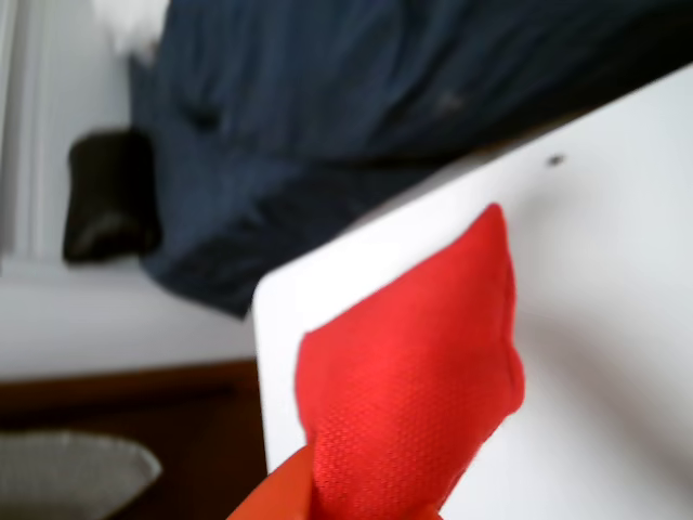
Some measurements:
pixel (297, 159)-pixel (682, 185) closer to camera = pixel (682, 185)
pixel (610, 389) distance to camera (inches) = 9.5
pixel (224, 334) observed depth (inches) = 34.4
